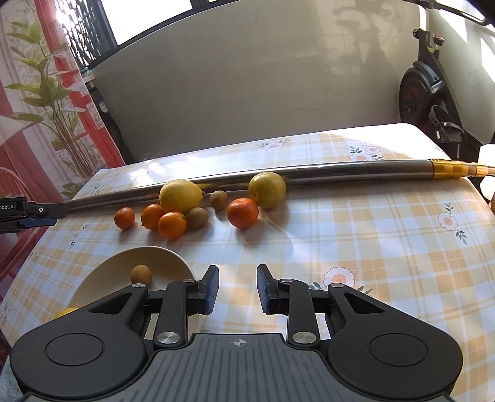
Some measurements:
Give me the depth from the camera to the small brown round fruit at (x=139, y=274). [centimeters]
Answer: The small brown round fruit at (x=139, y=274) sits about 24.6 centimeters away.
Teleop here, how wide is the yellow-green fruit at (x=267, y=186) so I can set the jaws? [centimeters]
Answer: About 4.6 centimeters.
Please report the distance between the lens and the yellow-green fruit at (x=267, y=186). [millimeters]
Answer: Roughly 279 millimeters from the viewpoint.
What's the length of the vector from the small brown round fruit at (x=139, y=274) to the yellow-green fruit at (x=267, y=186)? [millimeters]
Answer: Close to 184 millimeters.
